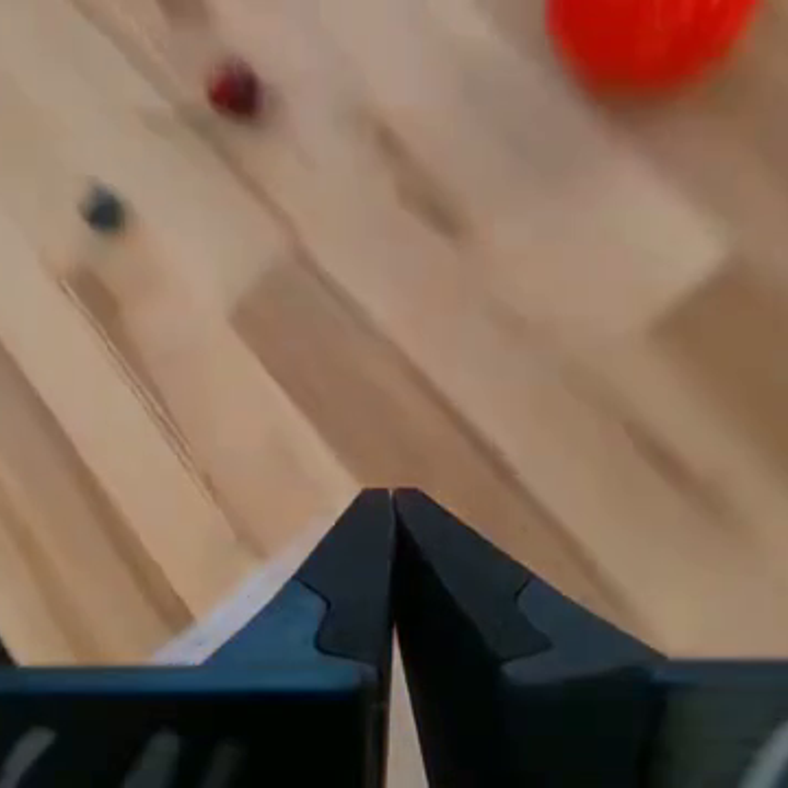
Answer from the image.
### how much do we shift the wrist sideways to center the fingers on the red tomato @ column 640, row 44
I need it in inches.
2.6 inches to the right

